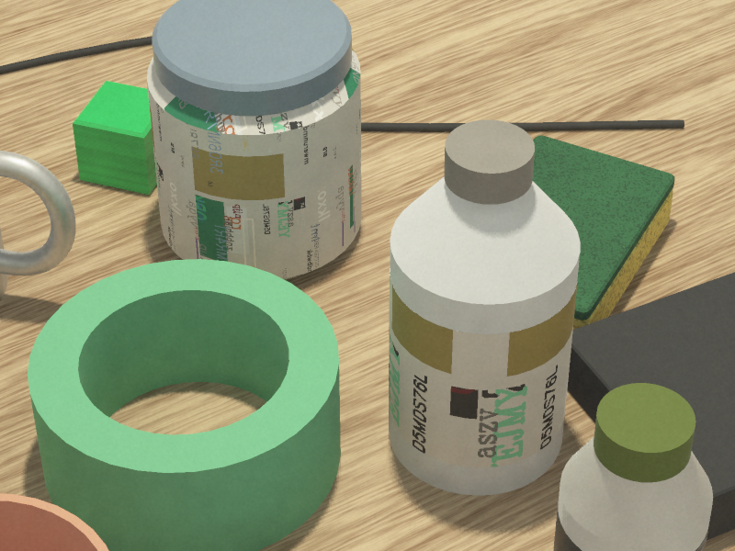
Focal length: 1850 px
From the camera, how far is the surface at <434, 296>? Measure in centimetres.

62.4 centimetres

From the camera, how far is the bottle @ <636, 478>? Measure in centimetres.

55.9 centimetres

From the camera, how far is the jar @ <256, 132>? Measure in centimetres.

71.4 centimetres

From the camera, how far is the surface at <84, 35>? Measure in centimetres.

91.3 centimetres

